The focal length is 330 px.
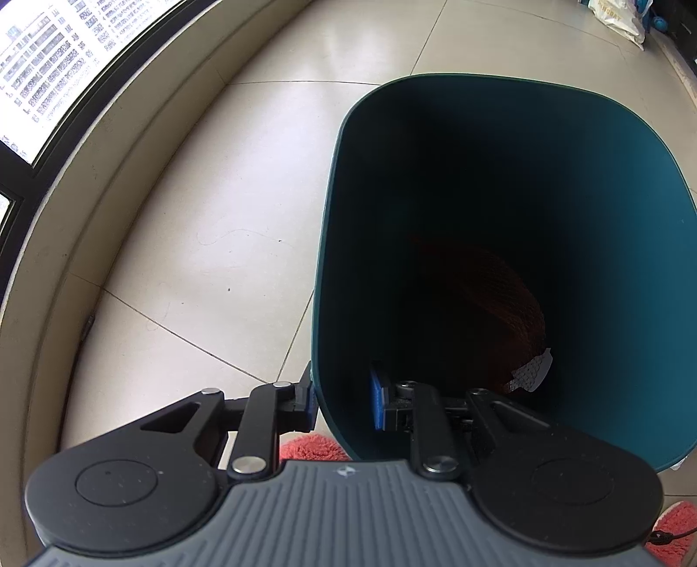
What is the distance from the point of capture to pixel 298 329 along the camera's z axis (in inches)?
19.24

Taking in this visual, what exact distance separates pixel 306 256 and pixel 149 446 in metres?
0.468

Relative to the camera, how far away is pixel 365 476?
6.3cm

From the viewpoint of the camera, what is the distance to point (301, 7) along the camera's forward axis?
2.688 feet

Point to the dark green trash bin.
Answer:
(632,269)

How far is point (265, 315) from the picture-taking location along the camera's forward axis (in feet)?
1.666

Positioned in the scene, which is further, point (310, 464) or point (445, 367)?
point (445, 367)

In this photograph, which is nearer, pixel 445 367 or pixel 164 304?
pixel 445 367

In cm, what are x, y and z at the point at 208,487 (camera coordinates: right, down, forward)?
(-2.9, 4.1, 5.5)

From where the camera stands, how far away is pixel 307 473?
0.064 m

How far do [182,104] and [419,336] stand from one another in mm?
801

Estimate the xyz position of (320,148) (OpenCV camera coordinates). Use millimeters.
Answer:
(-52, -267, 580)

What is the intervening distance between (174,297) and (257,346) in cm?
21.5

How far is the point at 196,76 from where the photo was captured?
671 millimetres

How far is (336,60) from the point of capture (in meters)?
0.657

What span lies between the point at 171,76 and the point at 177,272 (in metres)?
0.512

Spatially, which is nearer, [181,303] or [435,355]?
[435,355]

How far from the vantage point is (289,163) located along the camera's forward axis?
58.9cm
